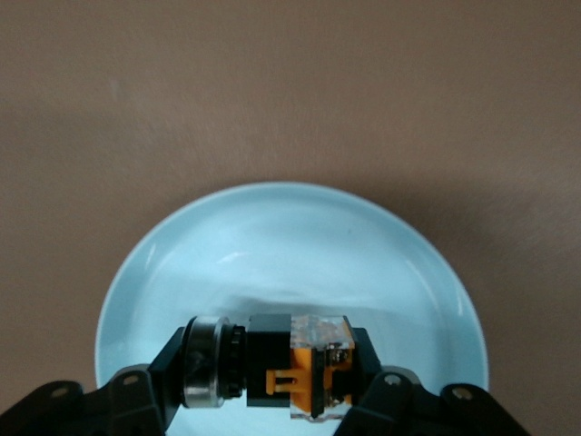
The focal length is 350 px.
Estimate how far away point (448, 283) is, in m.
0.157
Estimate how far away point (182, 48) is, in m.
0.168
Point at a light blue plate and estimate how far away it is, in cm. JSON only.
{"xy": [247, 250], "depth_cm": 17.1}
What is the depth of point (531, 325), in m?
0.170
